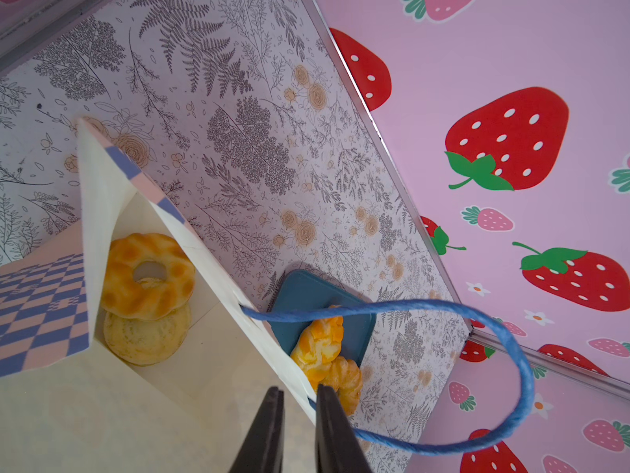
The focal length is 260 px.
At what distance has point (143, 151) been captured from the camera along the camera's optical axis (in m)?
0.320

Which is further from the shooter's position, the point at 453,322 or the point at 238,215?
the point at 453,322

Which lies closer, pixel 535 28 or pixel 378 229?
pixel 535 28

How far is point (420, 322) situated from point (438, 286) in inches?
4.19

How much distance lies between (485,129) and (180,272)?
49.0 centimetres

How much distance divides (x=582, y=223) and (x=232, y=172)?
1.850 ft

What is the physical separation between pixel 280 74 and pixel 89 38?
0.764 ft

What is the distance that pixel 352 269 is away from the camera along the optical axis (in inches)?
21.13

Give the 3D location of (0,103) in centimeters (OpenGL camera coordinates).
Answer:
(-30.8, 12.3, -25.0)

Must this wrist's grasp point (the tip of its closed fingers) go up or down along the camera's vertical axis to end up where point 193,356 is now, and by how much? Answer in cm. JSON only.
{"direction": "down", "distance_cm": 10.8}

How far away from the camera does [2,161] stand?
0.253 m

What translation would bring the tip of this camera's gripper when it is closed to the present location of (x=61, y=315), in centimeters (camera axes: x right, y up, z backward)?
(-11.2, 2.0, -2.2)

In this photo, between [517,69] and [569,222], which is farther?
[569,222]

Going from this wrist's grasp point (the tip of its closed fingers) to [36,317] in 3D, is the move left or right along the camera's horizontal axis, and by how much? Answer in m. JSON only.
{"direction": "left", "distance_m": 0.127}

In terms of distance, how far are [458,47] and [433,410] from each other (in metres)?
0.899

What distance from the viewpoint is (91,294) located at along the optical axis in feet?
0.317

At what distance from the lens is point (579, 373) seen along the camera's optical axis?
2.310 feet

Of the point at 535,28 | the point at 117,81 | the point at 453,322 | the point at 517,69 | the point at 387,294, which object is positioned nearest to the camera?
the point at 117,81

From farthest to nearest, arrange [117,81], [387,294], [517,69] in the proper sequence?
[387,294]
[517,69]
[117,81]

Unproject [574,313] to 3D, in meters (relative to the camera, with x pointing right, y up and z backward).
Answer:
(0.564, -0.159, -0.596)

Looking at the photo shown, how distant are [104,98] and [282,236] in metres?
0.276

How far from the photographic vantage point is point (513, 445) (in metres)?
0.701

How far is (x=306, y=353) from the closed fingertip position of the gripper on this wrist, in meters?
0.377

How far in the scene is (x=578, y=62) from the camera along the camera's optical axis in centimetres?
32.4

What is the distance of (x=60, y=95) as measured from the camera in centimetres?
27.4

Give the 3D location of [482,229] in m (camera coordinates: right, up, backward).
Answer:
(0.357, 0.013, -0.583)

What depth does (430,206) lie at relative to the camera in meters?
0.624
